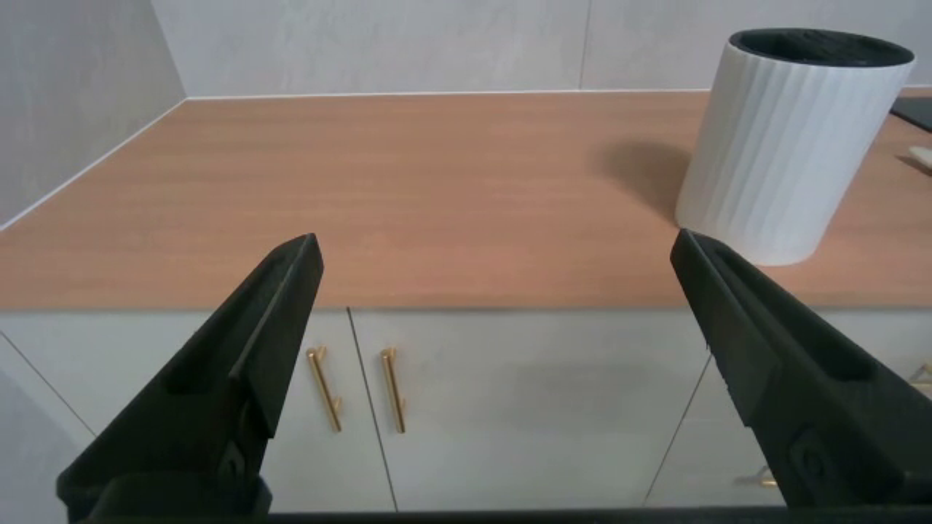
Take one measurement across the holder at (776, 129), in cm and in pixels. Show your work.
Actual span ≈ 14.2 cm
Opposite edges: (711, 97), (856, 168)
Span in the image = √((856 - 711)² + (168 - 97)²) = 161 px
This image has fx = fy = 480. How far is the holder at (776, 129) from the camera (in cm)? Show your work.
Depth = focal length · actual span / span in the image = 480 · 14.2 / 161 = 42.3 cm
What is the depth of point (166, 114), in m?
0.88
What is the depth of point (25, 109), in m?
0.61
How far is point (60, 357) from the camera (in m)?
0.56
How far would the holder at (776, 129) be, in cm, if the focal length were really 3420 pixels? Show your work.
Depth = focal length · actual span / span in the image = 3420 · 14.2 / 161 = 301.6 cm
